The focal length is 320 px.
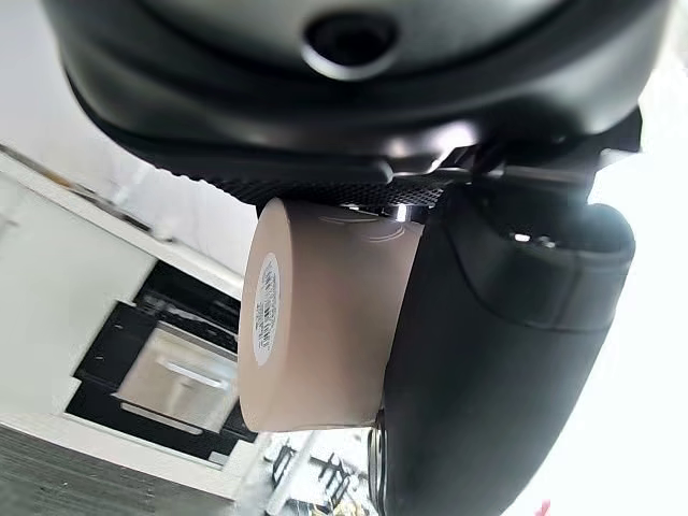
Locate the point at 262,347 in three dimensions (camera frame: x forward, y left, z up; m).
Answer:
(0.097, 0.029, -0.023)

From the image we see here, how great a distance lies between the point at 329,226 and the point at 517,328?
0.056 m

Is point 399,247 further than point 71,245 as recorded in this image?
No

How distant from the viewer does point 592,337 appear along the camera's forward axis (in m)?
0.060

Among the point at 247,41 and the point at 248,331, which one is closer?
the point at 247,41

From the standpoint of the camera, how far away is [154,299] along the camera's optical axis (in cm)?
104.2

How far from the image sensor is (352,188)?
85mm

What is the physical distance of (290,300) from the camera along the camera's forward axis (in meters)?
0.084

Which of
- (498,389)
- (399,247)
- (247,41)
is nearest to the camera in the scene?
(247,41)

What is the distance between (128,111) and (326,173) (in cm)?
3.4

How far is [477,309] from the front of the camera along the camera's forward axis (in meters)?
0.061

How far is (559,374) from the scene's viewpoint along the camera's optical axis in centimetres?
6.2

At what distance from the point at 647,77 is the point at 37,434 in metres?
1.485

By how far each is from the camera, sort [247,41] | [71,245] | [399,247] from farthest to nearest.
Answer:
[71,245]
[399,247]
[247,41]

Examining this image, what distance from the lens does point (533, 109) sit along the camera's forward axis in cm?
4.9

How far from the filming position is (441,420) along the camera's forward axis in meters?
0.071

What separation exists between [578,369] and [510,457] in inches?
0.98

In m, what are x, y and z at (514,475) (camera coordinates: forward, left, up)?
(0.072, -0.034, -0.046)

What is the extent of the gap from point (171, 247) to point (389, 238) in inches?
44.39

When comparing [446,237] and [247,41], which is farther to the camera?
[446,237]

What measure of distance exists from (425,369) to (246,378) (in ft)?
0.206

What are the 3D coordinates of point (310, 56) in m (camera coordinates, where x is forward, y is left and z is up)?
(0.044, 0.007, 0.029)

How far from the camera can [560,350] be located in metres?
0.060
